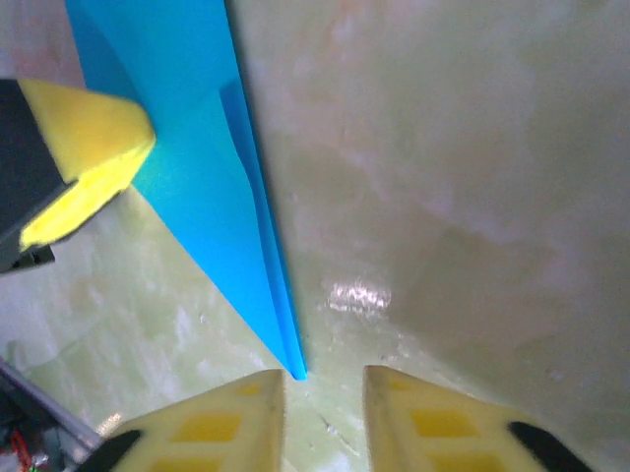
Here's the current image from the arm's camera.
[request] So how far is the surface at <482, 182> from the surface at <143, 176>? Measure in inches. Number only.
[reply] 5.3
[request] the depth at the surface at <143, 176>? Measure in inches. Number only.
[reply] 6.4
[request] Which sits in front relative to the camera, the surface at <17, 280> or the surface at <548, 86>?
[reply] surface at <548, 86>
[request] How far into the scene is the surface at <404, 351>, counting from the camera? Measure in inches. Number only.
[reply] 4.3
